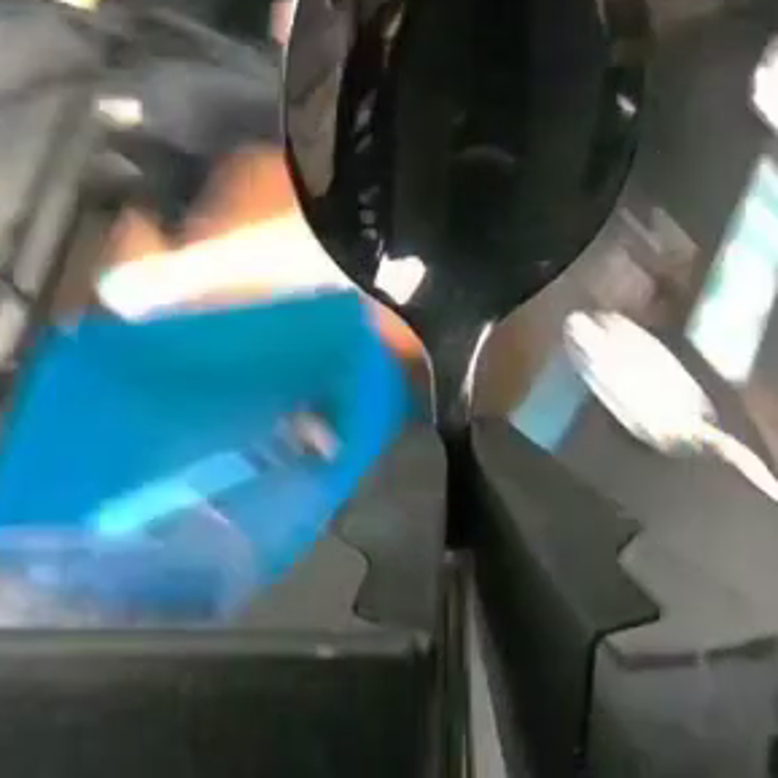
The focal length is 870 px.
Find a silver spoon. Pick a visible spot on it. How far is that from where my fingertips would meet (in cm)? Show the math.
Where the fingertips would meet: at (446, 454), depth ≈ 11.0 cm
Silver spoon: at (469, 79), depth ≈ 10.1 cm
Forward = object depth - fingertip depth = 10.1 - 11.0 = -0.9 cm
Right of the fingertips ≈ 0.2 cm
Down from the fingertips ≈ -4.5 cm
Distance = √(forward² + right² + down²) = √((-0.9)² + 0.2² + (-4.5)²) = 4.6 cm
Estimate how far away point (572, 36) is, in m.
0.100
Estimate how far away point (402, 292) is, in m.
0.104
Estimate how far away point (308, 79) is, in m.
0.100
